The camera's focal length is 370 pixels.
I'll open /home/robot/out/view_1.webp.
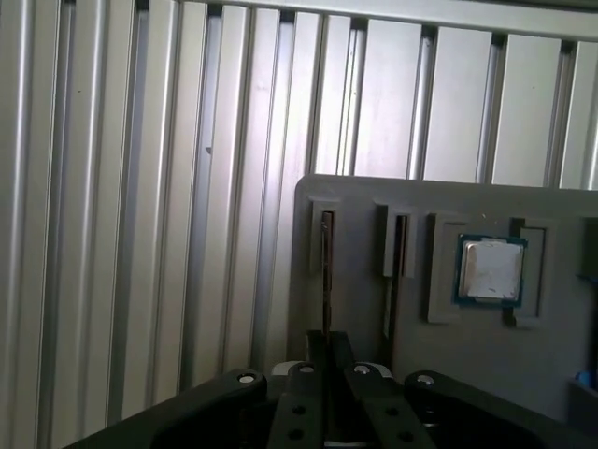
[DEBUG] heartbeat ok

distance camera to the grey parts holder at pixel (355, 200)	8 inches.
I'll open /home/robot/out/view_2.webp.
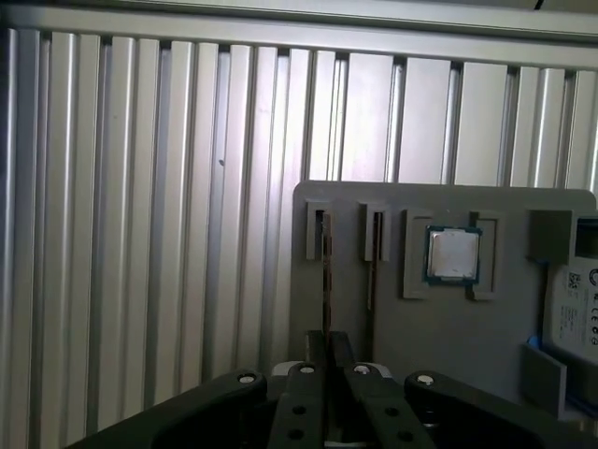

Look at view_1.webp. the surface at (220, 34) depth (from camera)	8 inches.
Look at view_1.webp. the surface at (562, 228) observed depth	8 inches.
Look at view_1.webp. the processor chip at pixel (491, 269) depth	7 inches.
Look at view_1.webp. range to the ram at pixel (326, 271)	7 inches.
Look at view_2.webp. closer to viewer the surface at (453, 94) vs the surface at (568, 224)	The surface at (568, 224).
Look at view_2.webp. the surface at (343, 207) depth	10 inches.
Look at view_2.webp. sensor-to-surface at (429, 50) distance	10 inches.
